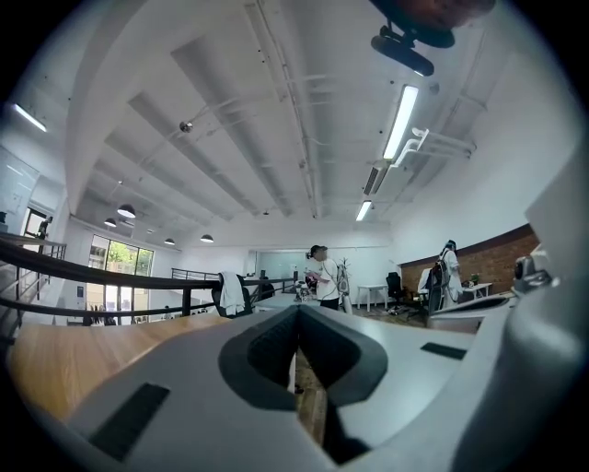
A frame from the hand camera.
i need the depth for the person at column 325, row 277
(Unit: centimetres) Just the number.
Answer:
184.2
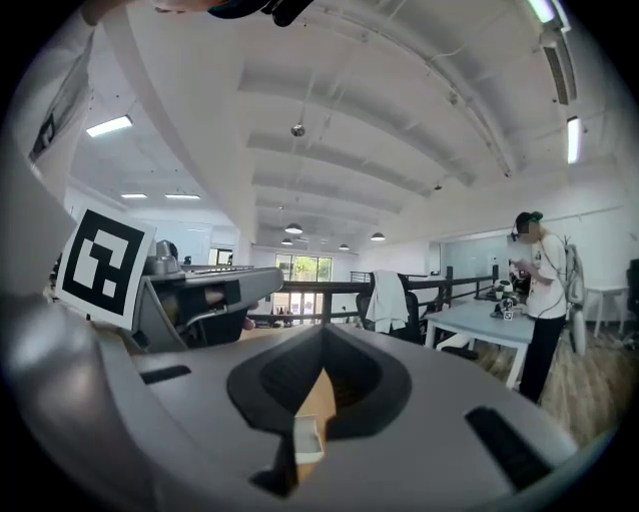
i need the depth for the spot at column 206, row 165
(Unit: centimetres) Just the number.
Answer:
159.2
